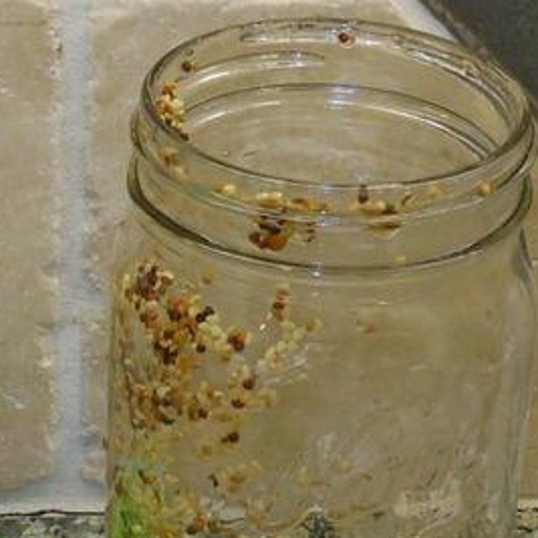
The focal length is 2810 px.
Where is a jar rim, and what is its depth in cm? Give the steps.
Location: (329, 269)
Edges: (136, 204), (506, 236)
Span in the image = √((506 - 136)² + (236 - 204)²) = 371 px
Real span ≈ 7.8 cm
Depth = focal length × real span / span in the image = 2810 × 7.8 / 371 = 59.1 cm
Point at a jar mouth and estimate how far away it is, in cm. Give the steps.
Location: (343, 91)
Edges: (138, 111), (532, 131)
Span in the image = √((532 - 138)² + (131 - 111)²) = 395 px
Real span ≈ 8.9 cm
Depth = focal length × real span / span in the image = 2810 × 8.9 / 395 = 63.3 cm
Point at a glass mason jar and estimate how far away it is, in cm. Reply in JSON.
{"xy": [319, 408], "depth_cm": 63.6}
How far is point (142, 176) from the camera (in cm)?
60.6
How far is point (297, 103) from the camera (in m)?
0.652
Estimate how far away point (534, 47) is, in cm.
66.0
